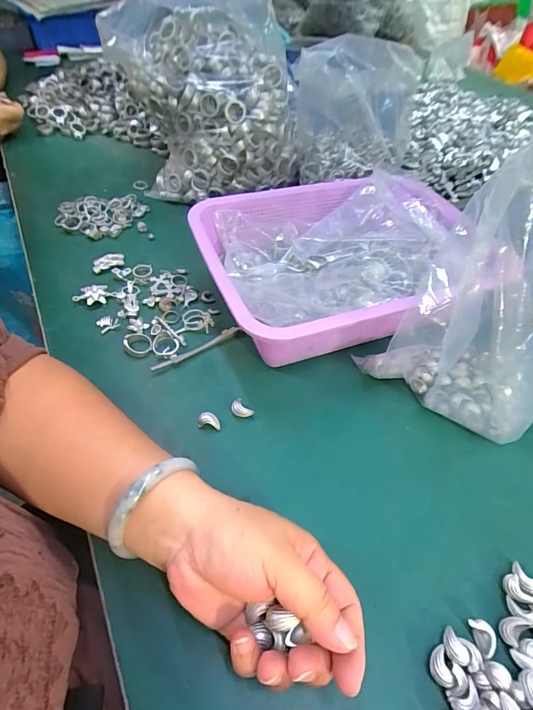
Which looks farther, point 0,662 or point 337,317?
point 337,317

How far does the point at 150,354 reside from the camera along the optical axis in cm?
38.0

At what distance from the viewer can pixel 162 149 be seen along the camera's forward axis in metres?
0.656

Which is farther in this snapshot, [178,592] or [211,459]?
[211,459]

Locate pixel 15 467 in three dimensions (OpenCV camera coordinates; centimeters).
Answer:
(-16.3, 7.3, 25.1)

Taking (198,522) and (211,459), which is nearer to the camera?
(198,522)

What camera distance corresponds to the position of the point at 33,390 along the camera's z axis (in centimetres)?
26.9

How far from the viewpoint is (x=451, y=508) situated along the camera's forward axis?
30.5cm

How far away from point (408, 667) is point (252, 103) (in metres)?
0.567

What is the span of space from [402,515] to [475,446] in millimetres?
100

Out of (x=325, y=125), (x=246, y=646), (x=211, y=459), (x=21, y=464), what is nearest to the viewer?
(x=246, y=646)

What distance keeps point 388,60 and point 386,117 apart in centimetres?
7.2

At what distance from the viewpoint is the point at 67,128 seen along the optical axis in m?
0.674

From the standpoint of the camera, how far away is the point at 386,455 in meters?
0.329

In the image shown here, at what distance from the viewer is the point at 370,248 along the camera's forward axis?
0.435 metres

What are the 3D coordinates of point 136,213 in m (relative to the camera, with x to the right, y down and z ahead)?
(-0.180, -0.197, 0.537)

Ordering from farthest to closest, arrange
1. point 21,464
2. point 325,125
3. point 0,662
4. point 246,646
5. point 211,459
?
point 325,125
point 211,459
point 21,464
point 246,646
point 0,662

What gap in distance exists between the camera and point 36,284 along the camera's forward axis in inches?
16.91

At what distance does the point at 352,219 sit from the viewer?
46.9 centimetres

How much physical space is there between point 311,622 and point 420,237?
0.361 meters

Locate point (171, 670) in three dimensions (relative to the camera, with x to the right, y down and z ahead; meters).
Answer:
(-0.056, 0.187, 0.229)

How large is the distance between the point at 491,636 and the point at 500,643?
0.010 meters

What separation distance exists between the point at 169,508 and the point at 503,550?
0.246 meters
